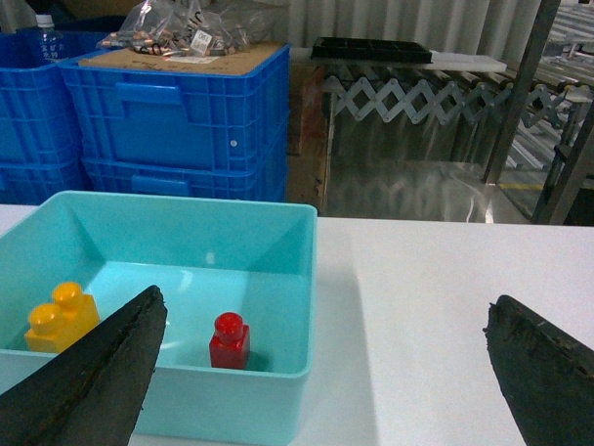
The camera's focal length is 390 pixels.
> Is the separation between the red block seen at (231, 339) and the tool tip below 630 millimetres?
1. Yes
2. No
1
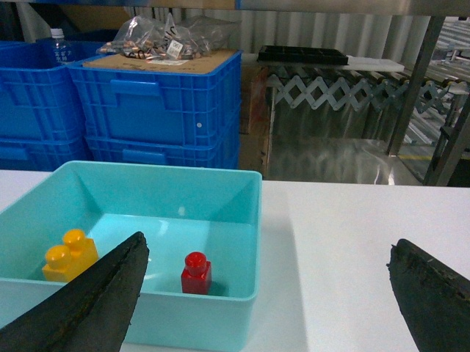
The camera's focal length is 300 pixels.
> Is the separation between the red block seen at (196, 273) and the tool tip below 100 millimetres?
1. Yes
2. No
2
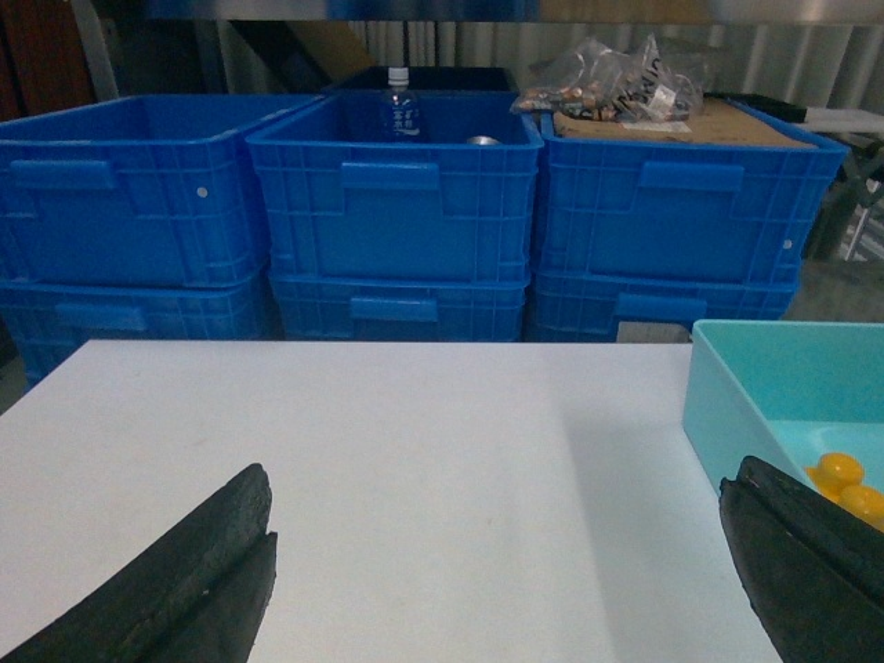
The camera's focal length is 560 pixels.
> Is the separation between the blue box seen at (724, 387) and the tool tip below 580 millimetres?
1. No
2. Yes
2
